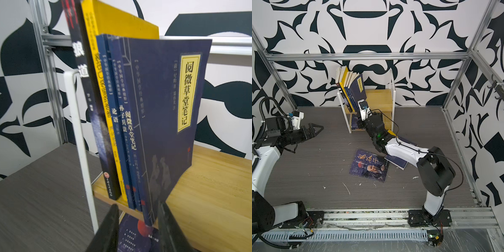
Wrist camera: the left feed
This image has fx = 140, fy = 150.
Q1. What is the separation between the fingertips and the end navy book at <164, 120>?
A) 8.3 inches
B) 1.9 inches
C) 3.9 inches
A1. C) 3.9 inches

